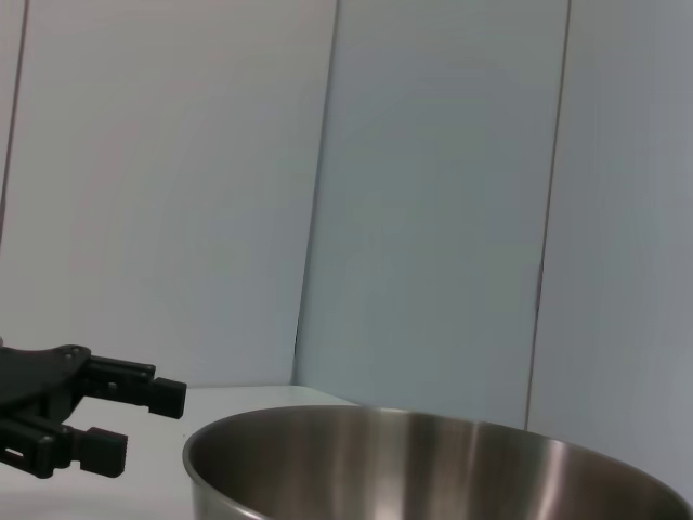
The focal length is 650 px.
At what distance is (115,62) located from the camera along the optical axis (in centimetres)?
72.0

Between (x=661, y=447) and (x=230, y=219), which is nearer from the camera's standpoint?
(x=661, y=447)

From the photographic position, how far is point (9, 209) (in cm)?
67.6

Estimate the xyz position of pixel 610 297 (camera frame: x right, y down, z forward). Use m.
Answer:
(0.248, 0.035, 0.639)

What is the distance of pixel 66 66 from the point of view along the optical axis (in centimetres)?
69.4

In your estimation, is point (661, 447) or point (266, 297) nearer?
point (661, 447)

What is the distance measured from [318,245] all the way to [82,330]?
0.311 metres

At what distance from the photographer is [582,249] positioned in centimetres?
66.6

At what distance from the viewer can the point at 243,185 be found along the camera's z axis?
0.816 meters

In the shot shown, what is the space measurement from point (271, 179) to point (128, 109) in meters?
0.189

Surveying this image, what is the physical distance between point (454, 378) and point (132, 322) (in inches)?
14.71

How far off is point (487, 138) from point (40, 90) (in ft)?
1.571

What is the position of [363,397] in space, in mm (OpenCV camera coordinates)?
(12, 171, 825)

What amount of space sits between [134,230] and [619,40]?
55.1cm

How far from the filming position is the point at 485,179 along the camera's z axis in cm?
73.9

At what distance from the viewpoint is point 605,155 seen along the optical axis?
0.654 m

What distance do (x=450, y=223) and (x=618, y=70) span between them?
0.233m

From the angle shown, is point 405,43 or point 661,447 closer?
point 661,447

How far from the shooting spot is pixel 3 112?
26.18 inches

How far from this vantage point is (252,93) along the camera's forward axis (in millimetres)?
811

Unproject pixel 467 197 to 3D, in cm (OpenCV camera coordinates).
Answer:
(13.0, -7.3, 75.0)
